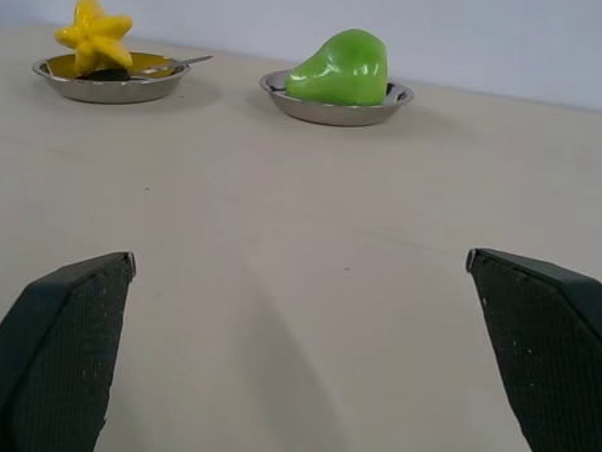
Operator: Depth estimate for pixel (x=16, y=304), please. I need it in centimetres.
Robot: 6.7
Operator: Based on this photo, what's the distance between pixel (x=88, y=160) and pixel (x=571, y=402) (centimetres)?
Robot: 32.1
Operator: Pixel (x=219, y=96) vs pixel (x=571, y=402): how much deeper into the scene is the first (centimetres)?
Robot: 43.8
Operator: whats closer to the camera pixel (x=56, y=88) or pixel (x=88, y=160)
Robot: pixel (x=88, y=160)
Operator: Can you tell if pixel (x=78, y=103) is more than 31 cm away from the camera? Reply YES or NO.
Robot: YES
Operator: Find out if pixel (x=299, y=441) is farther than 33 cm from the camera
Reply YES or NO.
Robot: NO
